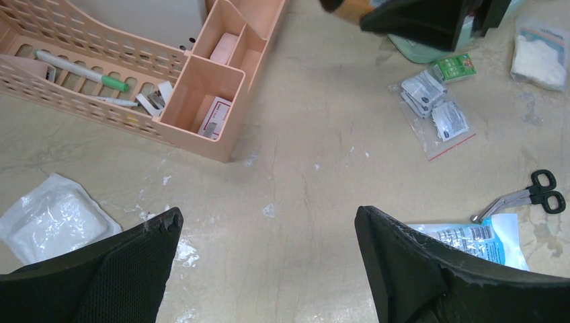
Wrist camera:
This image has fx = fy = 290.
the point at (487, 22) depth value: 19.9 cm.
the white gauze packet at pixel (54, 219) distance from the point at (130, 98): 16.6 cm.
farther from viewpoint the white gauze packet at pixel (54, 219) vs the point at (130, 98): The point at (130, 98).
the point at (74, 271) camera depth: 7.4 cm.
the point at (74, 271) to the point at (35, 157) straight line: 37.3 cm.
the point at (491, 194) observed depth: 39.6 cm.
